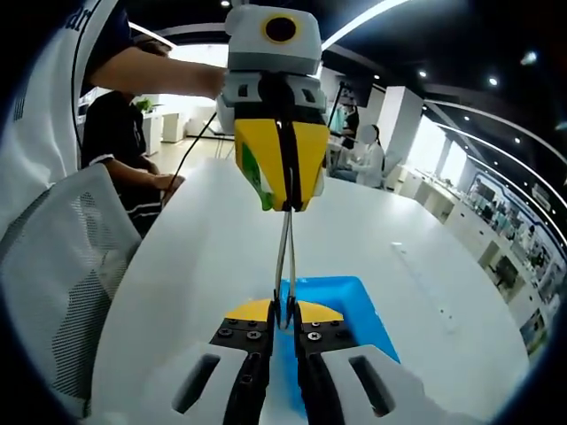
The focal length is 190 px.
Q: Is the spot at pixel (437, 297) nearer to the point the photo was taken from than the spot at pixel (432, 162)? Answer yes or no.
A: Yes
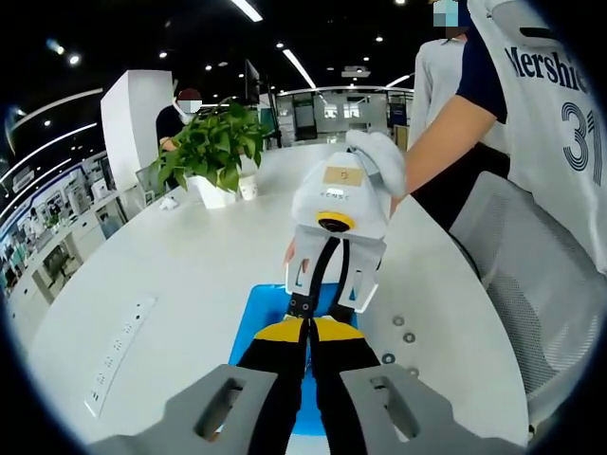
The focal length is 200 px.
Q: Is the potted plant at (213, 153) nearer to the point the photo was taken from than the blue container at (254, 318)? Answer yes or no.
A: No
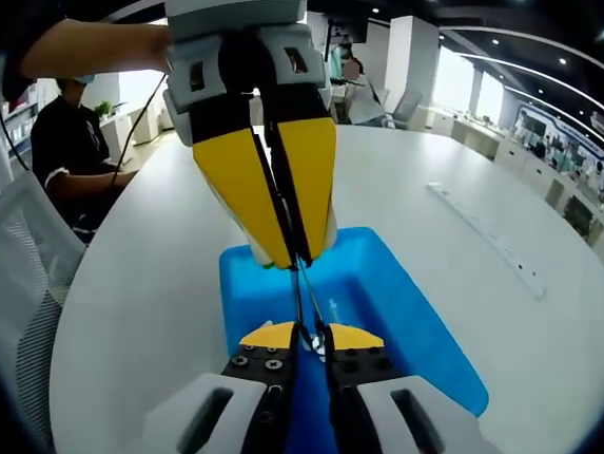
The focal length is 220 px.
Q: Is the white power strip at (490, 242) nearer to the point the photo was taken from than the blue container at (422, 329)? Answer yes or no.
A: No
